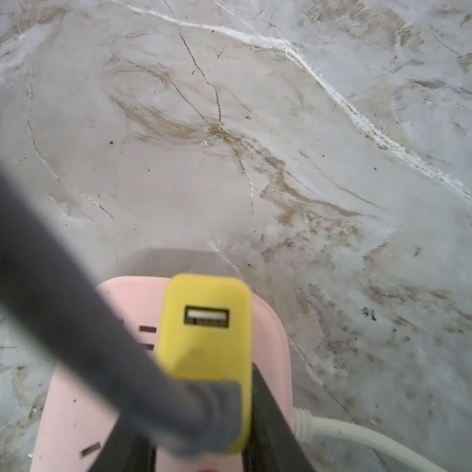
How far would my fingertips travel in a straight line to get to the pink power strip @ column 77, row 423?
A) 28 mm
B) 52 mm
B) 52 mm
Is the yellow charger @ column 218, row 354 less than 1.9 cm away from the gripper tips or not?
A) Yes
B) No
B) No
